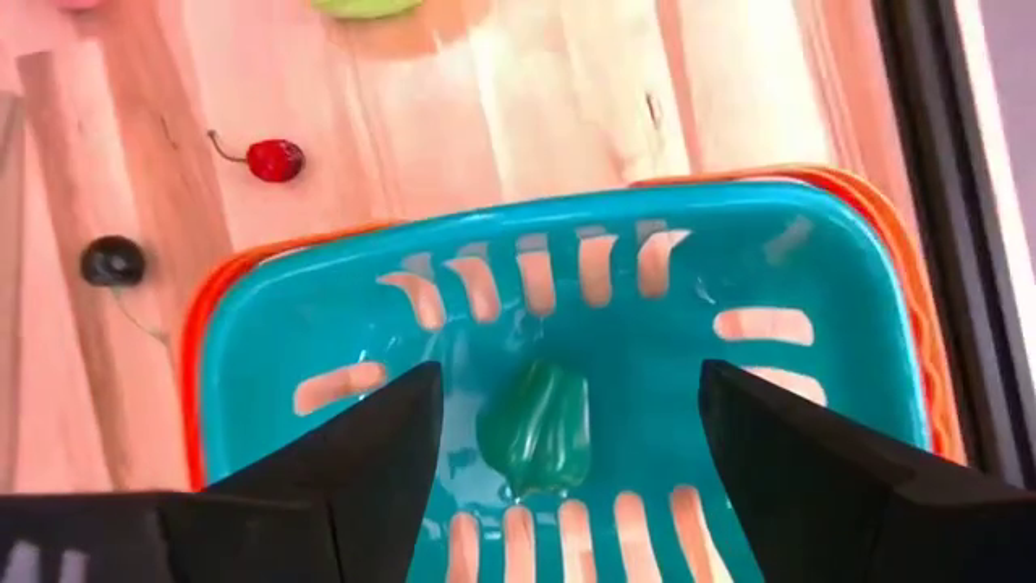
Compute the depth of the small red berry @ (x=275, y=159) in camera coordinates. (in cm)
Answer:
Approx. 23.8 cm.
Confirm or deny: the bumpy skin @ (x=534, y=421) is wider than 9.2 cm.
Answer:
Nope.
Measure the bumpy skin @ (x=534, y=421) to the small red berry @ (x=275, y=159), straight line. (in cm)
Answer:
Approx. 16.7 cm.
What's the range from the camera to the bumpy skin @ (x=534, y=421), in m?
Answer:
Approx. 0.234 m.
